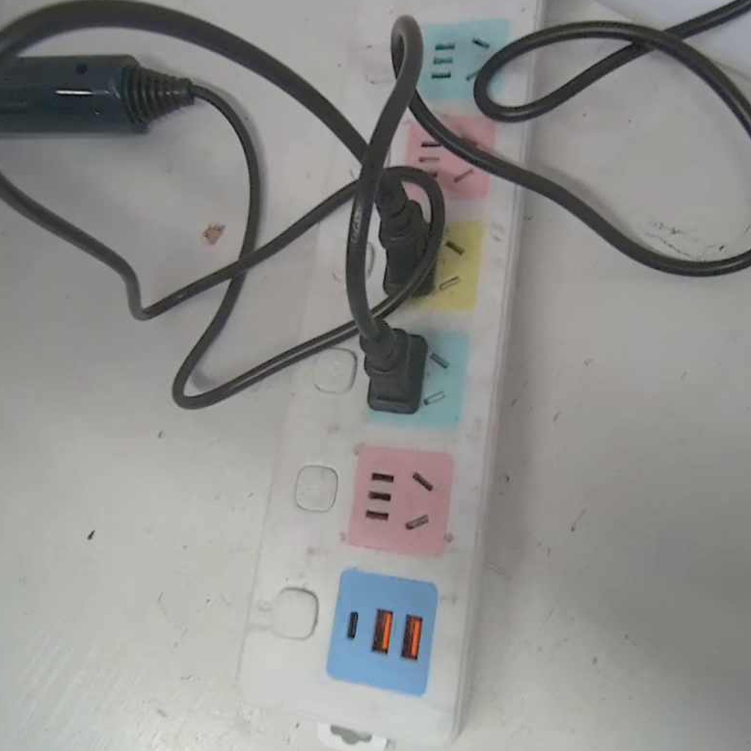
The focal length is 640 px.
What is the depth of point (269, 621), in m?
0.222
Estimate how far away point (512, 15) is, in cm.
26.3
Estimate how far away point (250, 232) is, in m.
0.292
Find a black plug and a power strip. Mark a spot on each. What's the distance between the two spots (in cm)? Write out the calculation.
Black plug: pixel (396, 356), depth ~ 22.0 cm
Power strip: pixel (370, 552), depth ~ 22.1 cm
Offset across the image ~ 6.3 cm
Depth offset = 22.1 - 22.0 = 0.1 cm
Total distance = sqrt(offset across the image**2 + depth offset**2) = sqrt(6.3**2 + 0.1**2) = 6.3 cm
